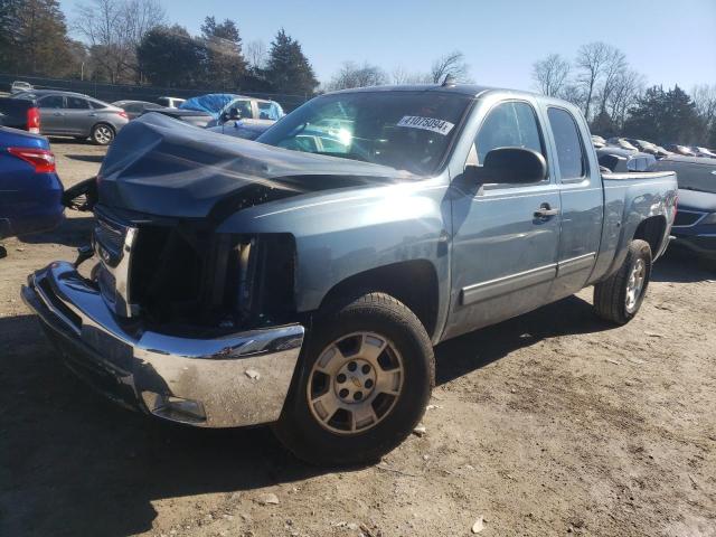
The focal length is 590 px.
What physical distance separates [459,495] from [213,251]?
1.61 m

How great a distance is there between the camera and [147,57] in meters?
53.0

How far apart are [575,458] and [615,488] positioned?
10.9 inches

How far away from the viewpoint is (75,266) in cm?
321

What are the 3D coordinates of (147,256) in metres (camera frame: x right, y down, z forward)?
(-0.93, -0.05, 2.61)

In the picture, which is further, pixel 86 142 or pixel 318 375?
pixel 86 142

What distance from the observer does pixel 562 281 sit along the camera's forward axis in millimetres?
4207

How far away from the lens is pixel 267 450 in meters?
3.02

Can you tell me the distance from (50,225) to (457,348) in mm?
3543

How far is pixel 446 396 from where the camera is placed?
3779 millimetres

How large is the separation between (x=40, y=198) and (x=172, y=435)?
114 inches

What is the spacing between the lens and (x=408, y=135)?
11.5 feet

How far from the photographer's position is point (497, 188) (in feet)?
11.6

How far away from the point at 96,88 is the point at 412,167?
41086 mm

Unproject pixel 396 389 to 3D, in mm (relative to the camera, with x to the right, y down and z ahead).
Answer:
(192, 603, 2926)

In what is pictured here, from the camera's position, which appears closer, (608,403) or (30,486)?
(30,486)

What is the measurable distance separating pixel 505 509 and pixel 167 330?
172 cm

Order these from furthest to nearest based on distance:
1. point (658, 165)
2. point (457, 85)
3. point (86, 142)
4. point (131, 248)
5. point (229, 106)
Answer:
point (86, 142) → point (229, 106) → point (658, 165) → point (457, 85) → point (131, 248)

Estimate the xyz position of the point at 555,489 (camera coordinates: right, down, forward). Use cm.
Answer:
(98, 109, 291)

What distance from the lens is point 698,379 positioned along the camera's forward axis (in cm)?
445

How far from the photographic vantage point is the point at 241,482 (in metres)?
2.73

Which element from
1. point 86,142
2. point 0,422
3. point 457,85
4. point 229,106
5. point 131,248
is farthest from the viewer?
point 86,142

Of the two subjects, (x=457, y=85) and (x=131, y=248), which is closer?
(x=131, y=248)
